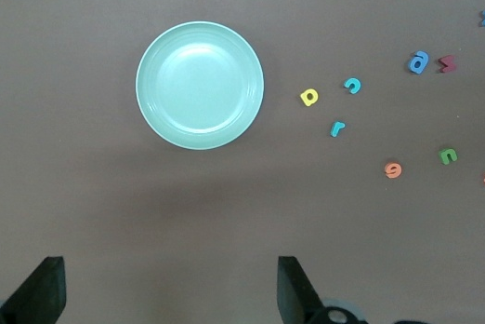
<question>How much more forward travel do the fingers need to be level with the green plate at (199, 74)? Tell me briefly.</question>
<answer>Looks like 0.419 m.</answer>
<question>Should the TCP slide left or right to align with the green plate? Answer in a sentence.</question>
<answer>Pretty sure it's right.</answer>
